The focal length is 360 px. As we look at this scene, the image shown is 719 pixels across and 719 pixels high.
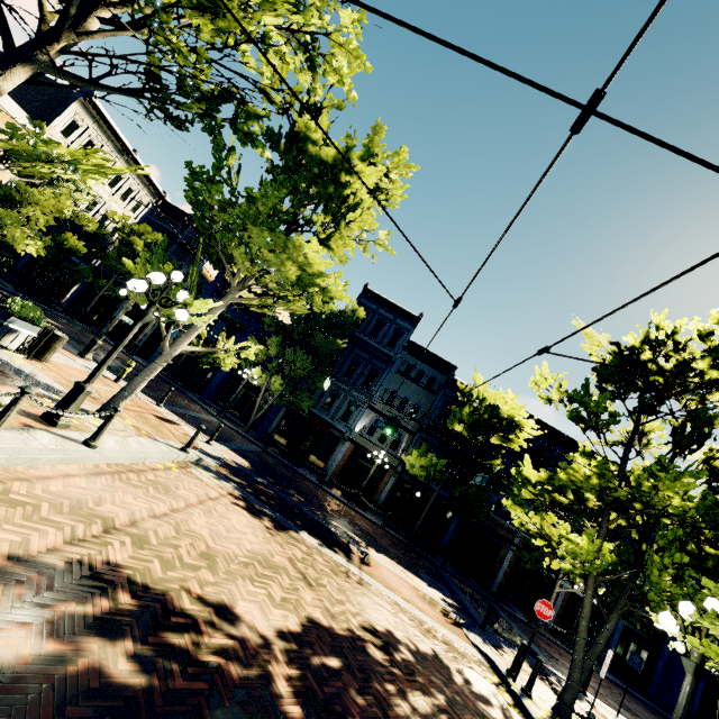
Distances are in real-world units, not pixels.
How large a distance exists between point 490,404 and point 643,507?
1181cm

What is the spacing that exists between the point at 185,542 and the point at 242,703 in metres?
2.88

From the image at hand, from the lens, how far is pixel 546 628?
877 inches

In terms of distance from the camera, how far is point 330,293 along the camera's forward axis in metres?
9.02

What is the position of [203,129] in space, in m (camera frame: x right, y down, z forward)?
(-2.62, -3.87, 6.06)

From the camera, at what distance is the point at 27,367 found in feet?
29.0

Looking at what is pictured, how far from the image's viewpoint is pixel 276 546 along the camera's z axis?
814 centimetres

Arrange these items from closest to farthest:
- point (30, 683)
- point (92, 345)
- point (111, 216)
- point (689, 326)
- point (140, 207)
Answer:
1. point (30, 683)
2. point (689, 326)
3. point (92, 345)
4. point (111, 216)
5. point (140, 207)

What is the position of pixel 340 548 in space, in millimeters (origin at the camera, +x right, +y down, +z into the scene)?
(-579, 5911, 11227)

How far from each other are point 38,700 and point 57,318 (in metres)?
25.1

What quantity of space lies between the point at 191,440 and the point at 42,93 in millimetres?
32361

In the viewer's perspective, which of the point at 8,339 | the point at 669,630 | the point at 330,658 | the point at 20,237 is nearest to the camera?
the point at 330,658

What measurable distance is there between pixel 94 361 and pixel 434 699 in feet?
56.4

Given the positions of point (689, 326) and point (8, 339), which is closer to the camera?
point (8, 339)

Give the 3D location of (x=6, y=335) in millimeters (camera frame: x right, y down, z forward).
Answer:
(-8699, -595, 8852)

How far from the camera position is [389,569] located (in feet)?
41.2

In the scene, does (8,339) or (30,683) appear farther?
(8,339)

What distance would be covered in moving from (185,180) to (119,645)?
715cm

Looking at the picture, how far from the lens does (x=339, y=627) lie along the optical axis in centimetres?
632

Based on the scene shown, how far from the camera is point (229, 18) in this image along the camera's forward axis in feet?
12.6

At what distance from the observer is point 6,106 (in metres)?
21.0

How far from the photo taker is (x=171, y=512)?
258 inches
